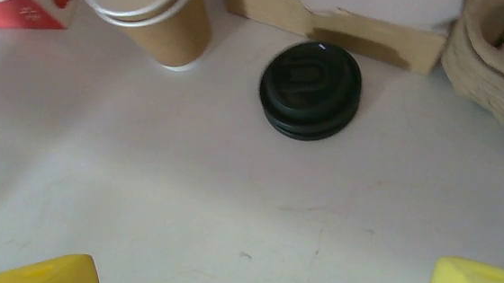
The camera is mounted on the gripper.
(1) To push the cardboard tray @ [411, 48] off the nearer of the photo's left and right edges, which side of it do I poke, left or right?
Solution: Left.
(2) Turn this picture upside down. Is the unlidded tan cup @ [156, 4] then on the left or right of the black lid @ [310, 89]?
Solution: Right.
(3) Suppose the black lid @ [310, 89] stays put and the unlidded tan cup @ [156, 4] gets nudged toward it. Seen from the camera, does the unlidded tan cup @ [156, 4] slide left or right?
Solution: Right.
